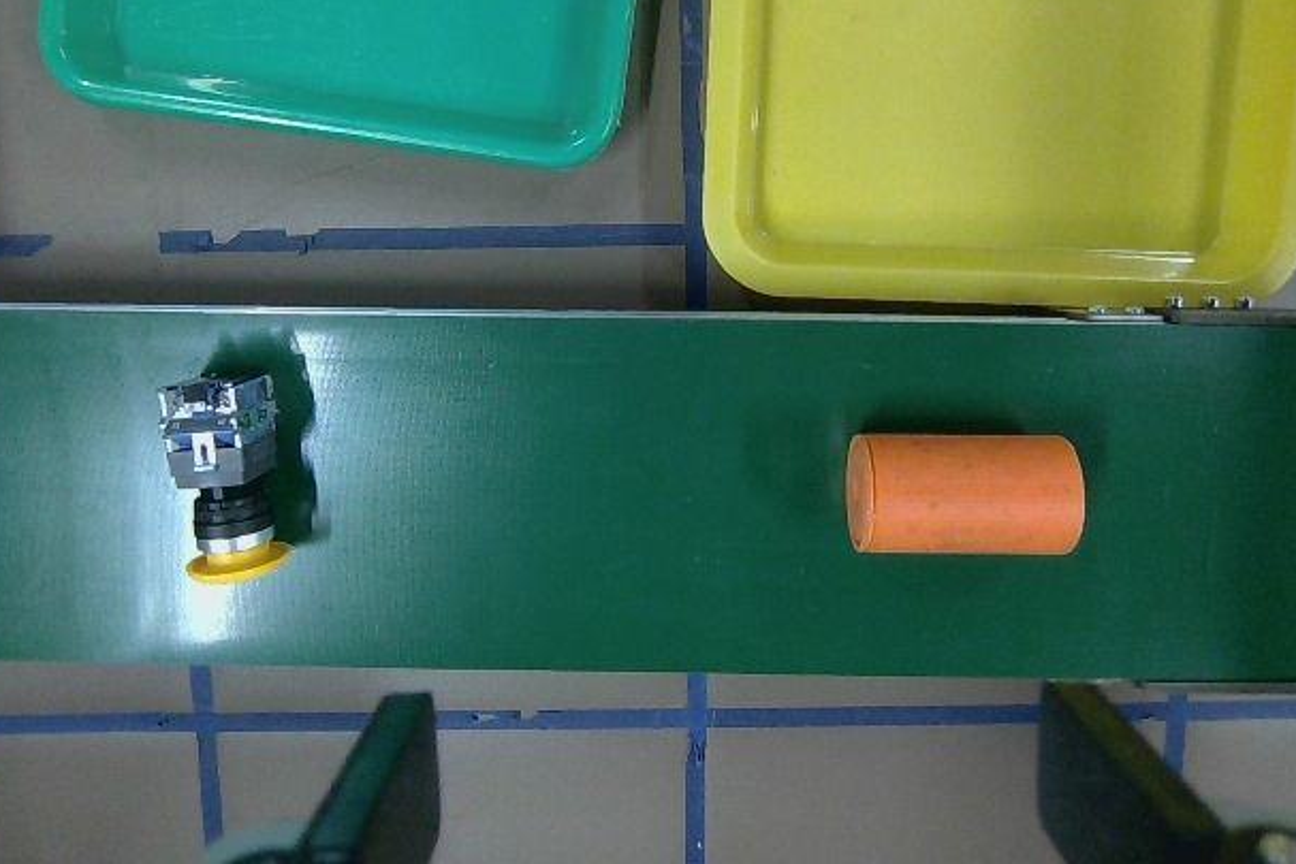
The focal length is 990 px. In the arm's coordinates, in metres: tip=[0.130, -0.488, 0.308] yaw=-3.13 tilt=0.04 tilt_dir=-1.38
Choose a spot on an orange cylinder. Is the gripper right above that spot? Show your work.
Orange cylinder: pixel (925, 491)
Spot straight below the gripper: (694, 453)
Error right in the picture ≈ 0.086 m
Error up in the picture ≈ -0.012 m
Picture right, in the arm's axes = (cos(yaw), sin(yaw)) = (cos(-3.13), sin(-3.13)) = (-1.000, -0.012)
Picture up, in the arm's axes = (-sin(yaw), cos(yaw)) = (0.012, -1.000)
Move = error right · picture right + error up · picture up = 0.086 · (-1.000, -0.012) + (-0.012) · (0.012, -1.000) = (-0.086, 0.011) m
Goal = tip + move = (0.130, -0.488) + (-0.086, 0.011) = (0.044, -0.477) m
Length of the move = √((-0.086)² + 0.011²) = 0.087 m
Lined up (within 0.02 m)? 0.087 ≥ 0.02, so no
